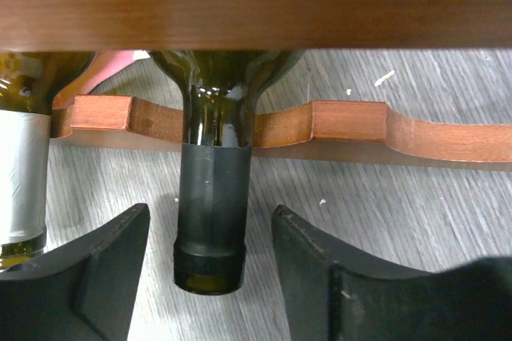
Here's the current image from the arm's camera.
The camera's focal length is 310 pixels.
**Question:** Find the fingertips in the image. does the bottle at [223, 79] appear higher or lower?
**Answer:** Higher.

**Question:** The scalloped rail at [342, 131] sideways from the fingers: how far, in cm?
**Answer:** 4.9 centimetres to the right.

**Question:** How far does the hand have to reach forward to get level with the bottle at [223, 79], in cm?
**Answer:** About 1.2 centimetres.

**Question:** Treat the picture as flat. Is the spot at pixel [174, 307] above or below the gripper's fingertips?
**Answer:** Below.

